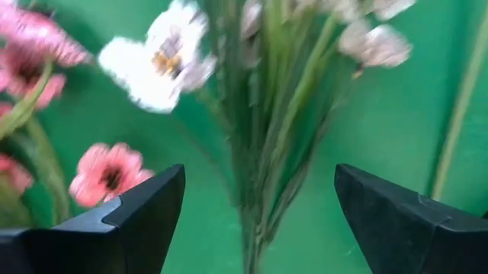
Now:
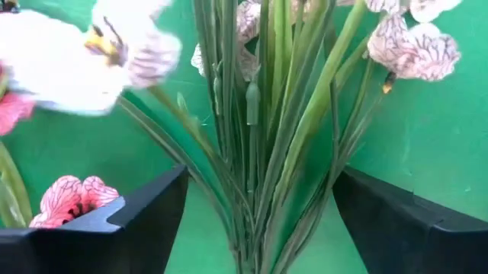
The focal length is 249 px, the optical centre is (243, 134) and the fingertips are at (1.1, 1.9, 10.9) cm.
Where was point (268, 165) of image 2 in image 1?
[266, 136]
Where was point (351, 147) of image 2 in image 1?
[330, 117]
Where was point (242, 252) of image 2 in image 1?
[246, 204]
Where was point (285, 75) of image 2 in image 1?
[279, 64]
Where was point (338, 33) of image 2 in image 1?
[318, 37]
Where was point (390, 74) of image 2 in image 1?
[359, 64]
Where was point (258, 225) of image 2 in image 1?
[258, 183]
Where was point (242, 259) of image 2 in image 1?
[245, 210]
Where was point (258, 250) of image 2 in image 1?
[258, 203]
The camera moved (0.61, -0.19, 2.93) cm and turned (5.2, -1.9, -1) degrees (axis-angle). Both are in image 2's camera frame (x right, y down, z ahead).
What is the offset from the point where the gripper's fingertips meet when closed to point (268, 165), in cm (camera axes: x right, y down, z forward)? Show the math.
In image 1: (266, 136)
Lens distortion: small
With the camera's turn undone = (266, 136) rotated by (-5.2, 1.9, 1) degrees = (274, 159)
Disparity in x = 274 - 268 = 6 px, too small to triangulate
Estimated depth: about 10.1 cm
Right of the camera = (x - centre x) * depth / focal length = (268 - 243) * 10.1 / 249 = 1.0 cm
Down from the camera = (y - centre y) * depth / focal length = (165 - 134) * 10.1 / 249 = 1.3 cm
Offset = (right, down, depth) - fingertips = (1.0, 1.3, 10.1) - (1.1, 1.9, 10.9) = (-0.1, -0.6, -0.8) cm
Between the fingers? yes
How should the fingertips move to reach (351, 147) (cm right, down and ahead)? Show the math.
In image 1: (330, 117)
Lens distortion: small
With the camera's turn undone = (330, 117) rotated by (-5.2, 1.9, 1) degrees = (339, 141)
Disparity in x = 339 - 351 = -12 px
Pixels from centre = 339 - 243 = 96 px
Depth = (focal length * move right - pixels from centre * move ahead) / disparity = (249 * 0.61 - 96 * 2.93) / (-12) = (151.89 - 281.28) / (-12) = -129.39 / (-12) = 10.8 cm
Right of the camera = (x - centre x) * depth / focal length = (351 - 243) * 10.8 / 249 = 4.7 cm
Down from the camera = (y - centre y) * depth / focal length = (147 - 134) * 10.8 / 249 = 0.6 cm
Offset = (right, down, depth) - fingertips = (4.7, 0.6, 10.8) - (1.1, 1.9, 10.9) = (3.6, -1.3, -0.1) cm
Between the fingers? maybe
